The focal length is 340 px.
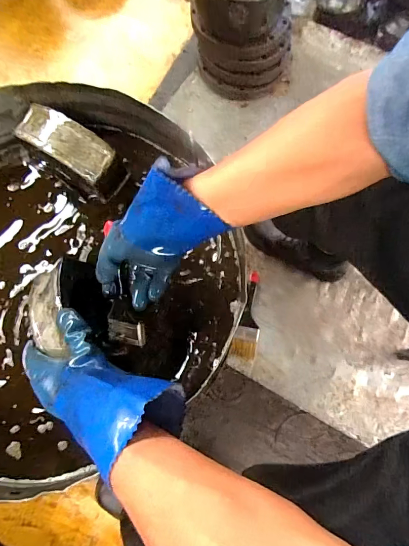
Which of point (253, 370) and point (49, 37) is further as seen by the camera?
point (49, 37)

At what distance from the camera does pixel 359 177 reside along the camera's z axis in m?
0.309

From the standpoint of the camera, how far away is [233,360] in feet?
2.528

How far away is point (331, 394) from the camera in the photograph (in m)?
0.755

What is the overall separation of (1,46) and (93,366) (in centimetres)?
133.3

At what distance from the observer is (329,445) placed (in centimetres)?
73.3

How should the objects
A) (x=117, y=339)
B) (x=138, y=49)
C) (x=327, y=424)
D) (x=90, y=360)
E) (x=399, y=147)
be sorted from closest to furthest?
(x=399, y=147), (x=90, y=360), (x=117, y=339), (x=327, y=424), (x=138, y=49)

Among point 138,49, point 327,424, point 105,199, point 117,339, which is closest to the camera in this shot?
point 117,339

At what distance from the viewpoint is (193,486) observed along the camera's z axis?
0.774ft

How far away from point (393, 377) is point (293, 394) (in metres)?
0.240

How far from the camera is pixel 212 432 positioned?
2.446 ft

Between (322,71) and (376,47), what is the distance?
0.545 feet

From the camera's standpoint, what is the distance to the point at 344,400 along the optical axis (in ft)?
2.463

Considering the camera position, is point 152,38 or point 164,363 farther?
point 152,38

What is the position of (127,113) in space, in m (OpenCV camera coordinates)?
(-0.127, -0.263, 0.578)

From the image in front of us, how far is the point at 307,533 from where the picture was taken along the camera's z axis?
0.205 meters

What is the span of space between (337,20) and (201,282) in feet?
3.871

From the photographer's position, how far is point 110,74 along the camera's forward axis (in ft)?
3.743

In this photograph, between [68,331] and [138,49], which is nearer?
[68,331]

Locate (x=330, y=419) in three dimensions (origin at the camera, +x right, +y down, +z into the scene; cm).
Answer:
(27.6, 32.1, 73.3)

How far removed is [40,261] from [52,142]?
0.182 metres

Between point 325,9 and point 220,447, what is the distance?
1411mm

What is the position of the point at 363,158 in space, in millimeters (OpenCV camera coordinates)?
(136, -97, 292)
